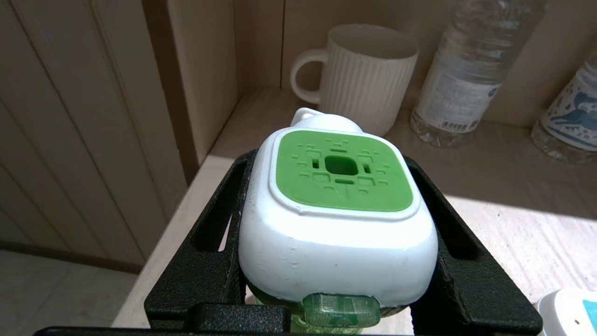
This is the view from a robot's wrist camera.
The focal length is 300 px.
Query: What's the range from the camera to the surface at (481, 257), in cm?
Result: I'd say 7.4 cm.
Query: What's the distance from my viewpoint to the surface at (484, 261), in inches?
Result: The camera is 2.9 in from the surface at (484, 261).
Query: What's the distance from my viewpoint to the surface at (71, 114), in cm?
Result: 56.8 cm, roughly.
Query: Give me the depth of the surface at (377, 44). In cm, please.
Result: It's 33.4 cm away.
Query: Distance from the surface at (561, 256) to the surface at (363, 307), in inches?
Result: Just about 10.9 in.
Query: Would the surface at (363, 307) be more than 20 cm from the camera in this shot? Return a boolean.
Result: false
